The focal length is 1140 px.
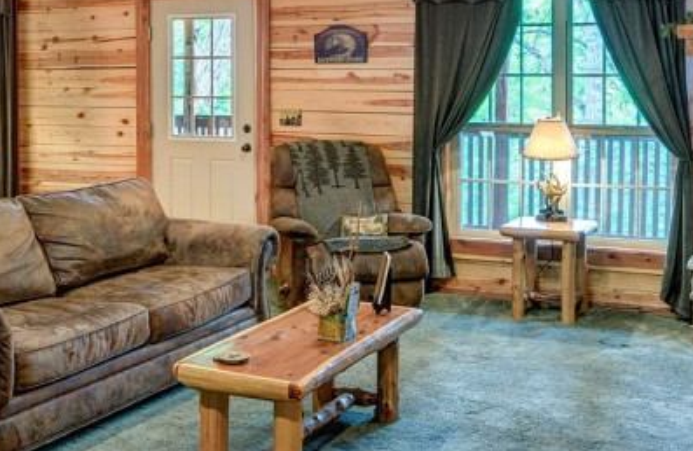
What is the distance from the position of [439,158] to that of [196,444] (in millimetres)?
3502

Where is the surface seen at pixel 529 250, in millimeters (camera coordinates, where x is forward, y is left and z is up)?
(6924, -1106, -155)

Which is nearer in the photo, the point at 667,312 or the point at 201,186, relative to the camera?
the point at 667,312

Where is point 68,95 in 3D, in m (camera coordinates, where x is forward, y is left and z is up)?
(8.63, 2.10, 0.98)

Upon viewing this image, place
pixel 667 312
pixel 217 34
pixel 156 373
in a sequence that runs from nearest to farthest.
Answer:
pixel 156 373, pixel 667 312, pixel 217 34

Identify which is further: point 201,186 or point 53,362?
point 201,186

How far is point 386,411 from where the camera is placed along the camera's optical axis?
4.54 m

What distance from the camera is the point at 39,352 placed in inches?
152

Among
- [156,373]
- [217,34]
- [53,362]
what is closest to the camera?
[53,362]

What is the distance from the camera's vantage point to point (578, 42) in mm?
7058

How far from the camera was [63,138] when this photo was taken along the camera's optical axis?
28.5ft

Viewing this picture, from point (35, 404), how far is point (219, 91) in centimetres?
443

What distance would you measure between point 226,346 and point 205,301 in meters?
1.06

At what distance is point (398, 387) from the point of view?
16.2 ft

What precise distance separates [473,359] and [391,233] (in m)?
1.29

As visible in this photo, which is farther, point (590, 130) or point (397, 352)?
point (590, 130)

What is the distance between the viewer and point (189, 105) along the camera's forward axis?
26.8 feet

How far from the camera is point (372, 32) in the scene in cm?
747

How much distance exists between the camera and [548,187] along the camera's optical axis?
6.82m

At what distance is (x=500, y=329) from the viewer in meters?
6.37

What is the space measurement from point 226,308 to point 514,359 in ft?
4.89

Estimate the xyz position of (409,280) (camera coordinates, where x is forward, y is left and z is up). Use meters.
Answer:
(6.48, -0.36, -0.31)

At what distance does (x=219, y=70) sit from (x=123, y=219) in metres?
2.97
